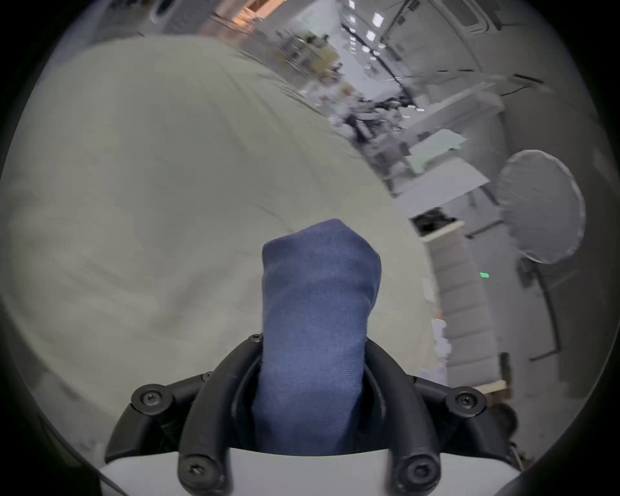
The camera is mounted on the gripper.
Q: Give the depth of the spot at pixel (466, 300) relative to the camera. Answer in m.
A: 0.87m
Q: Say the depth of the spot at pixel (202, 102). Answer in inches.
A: 10in
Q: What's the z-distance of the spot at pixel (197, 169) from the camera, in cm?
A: 22cm
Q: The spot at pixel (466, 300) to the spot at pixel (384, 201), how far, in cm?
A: 84cm
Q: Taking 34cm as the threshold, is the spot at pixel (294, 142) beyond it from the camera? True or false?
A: True
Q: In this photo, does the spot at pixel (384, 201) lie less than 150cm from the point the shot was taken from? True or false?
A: True
